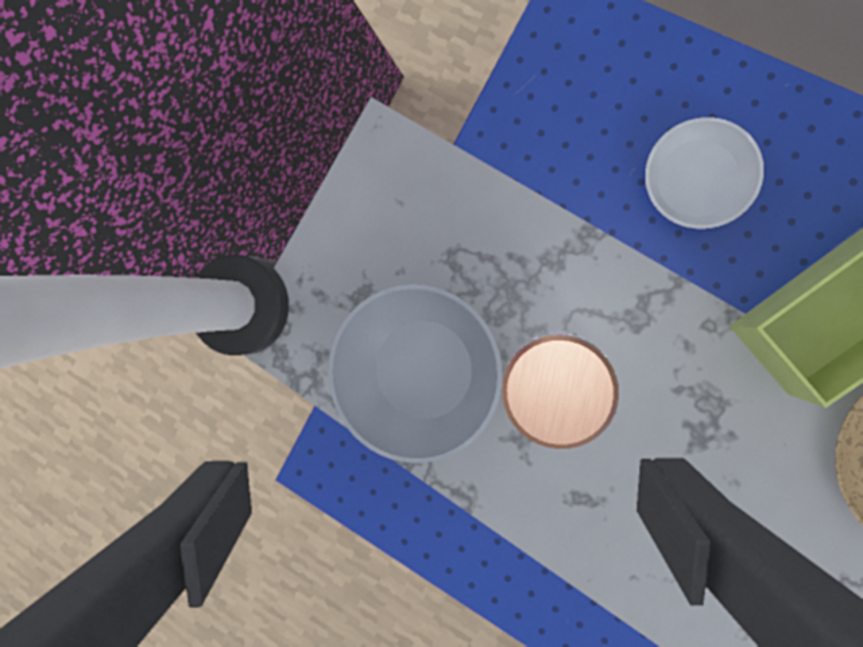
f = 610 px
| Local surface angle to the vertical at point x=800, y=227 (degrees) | 90 |
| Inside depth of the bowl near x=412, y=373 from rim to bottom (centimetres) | 3.6 |
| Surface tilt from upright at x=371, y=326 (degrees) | 39 |
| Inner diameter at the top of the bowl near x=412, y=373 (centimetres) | 13.4 |
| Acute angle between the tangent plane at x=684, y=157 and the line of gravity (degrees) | 90 |
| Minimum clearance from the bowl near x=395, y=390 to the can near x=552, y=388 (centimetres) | 0.6 |
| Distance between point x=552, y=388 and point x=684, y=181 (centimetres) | 20.8 |
